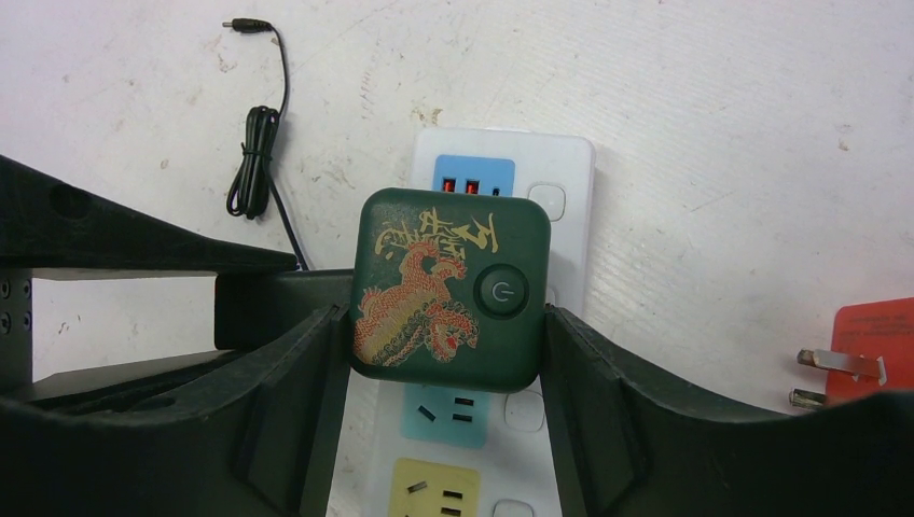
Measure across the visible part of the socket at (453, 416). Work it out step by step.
True size ≈ 3.4 cm
Edges: (404, 411), (487, 421)
Size in pixels = sqrt((487 - 404)^2 + (421 - 411)^2) = 84 px
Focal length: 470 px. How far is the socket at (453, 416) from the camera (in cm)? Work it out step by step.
Depth = focal length * true size / size in pixels = 470 * 3.4 / 84 = 19.0 cm
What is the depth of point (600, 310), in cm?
21.0
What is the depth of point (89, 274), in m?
0.121
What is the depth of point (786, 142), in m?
0.198
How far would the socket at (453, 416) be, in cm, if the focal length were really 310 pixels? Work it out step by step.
Depth = focal length * true size / size in pixels = 310 * 3.4 / 84 = 12.5 cm
